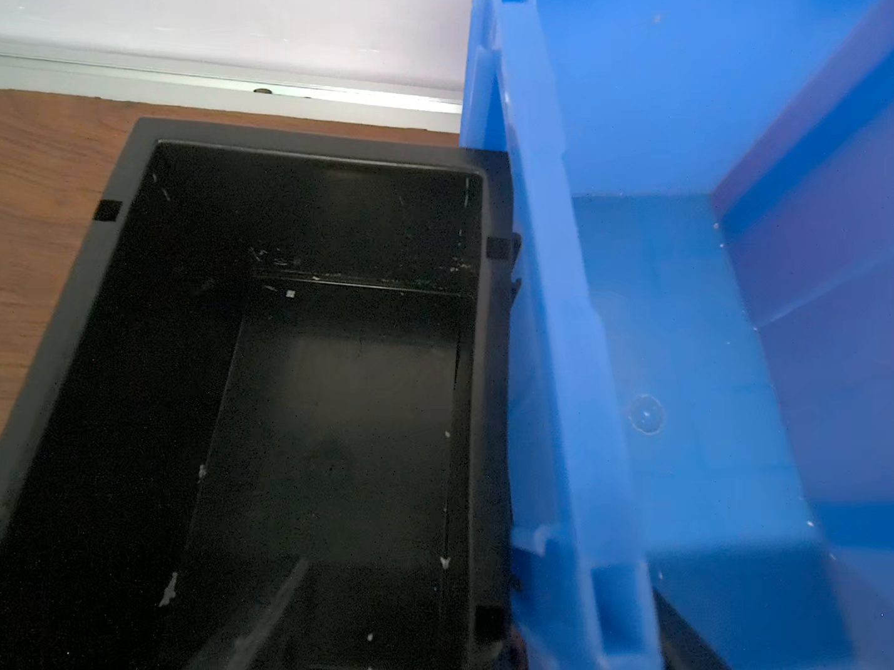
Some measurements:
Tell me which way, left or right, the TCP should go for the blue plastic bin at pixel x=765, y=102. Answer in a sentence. Relative to the end effector, the blue plastic bin falls on the right.
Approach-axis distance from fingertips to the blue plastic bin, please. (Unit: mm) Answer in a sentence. The fingertips would draw even with the blue plastic bin after a forward move of 148 mm.
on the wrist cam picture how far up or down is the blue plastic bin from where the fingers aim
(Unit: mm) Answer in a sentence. The up/down move of the end effector in its own frame that lines it up with the blue plastic bin is 87 mm up.
